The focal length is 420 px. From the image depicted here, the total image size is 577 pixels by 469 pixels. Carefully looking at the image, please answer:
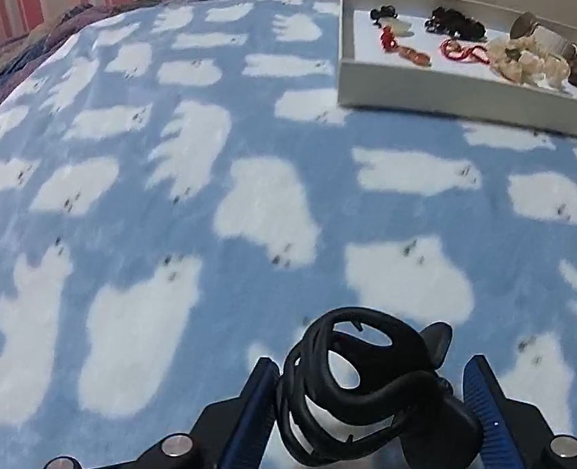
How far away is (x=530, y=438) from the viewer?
2.63 inches

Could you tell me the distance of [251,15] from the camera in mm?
421

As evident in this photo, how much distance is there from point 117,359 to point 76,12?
1.579 m

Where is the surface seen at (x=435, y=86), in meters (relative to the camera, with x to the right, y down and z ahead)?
(0.096, -0.103, 0.259)

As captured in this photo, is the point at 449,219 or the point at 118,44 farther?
the point at 118,44

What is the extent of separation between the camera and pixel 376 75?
259mm

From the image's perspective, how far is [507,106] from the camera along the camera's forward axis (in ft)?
0.849

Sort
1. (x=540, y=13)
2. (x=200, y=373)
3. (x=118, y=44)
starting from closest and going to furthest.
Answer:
(x=200, y=373), (x=118, y=44), (x=540, y=13)

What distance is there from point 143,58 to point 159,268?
0.256m

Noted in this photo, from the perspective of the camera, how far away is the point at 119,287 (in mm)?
184

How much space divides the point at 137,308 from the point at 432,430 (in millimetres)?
134

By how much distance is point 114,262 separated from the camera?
19.4cm

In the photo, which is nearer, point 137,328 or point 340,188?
point 137,328

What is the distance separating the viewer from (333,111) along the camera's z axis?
10.98 inches

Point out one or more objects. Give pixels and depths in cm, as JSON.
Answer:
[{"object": "blue bed blanket", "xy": [167, 210], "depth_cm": 21.6}, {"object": "white tray", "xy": [505, 100], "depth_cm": 25.7}]

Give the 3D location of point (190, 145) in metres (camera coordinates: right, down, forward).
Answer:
(-0.063, -0.056, 0.254)

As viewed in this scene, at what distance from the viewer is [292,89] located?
0.982ft

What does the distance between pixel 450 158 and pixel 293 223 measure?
0.363 ft
